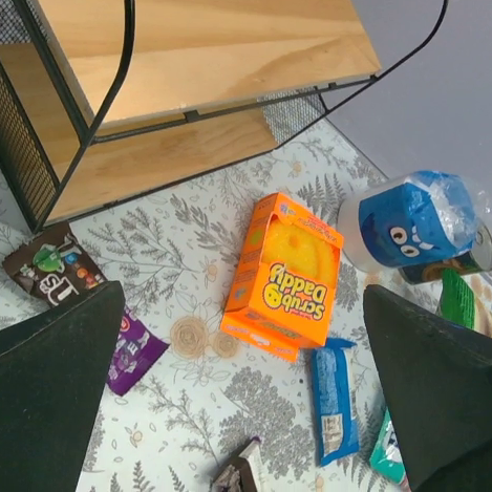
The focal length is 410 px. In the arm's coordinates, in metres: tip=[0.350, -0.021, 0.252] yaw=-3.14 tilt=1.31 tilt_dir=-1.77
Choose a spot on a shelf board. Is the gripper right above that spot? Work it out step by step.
Shelf board: pixel (213, 46)
Where the gripper would land: (67, 350)
Gap right in the picture ≈ 0.013 m
Gap up in the picture ≈ 0.170 m
Picture right, in the arm's axes = (cos(yaw), sin(yaw)) = (cos(-3.14), sin(-3.14)) = (-1.000, -0.002)
Picture up, in the arm's axes = (-sin(yaw), cos(yaw)) = (0.002, -1.000)
Move = gap right × picture right + gap up × picture up = 0.013 × (-1.000, -0.002) + 0.170 × (0.002, -1.000) = (-0.013, -0.170) m
New position = tip + move = (0.350, -0.021) + (-0.013, -0.170) = (0.337, -0.191) m
Distance to move = √((-0.013)² + (-0.170)²) = 0.170 m
Lined up (within 0.02 m)? 0.170 ≥ 0.02, so no
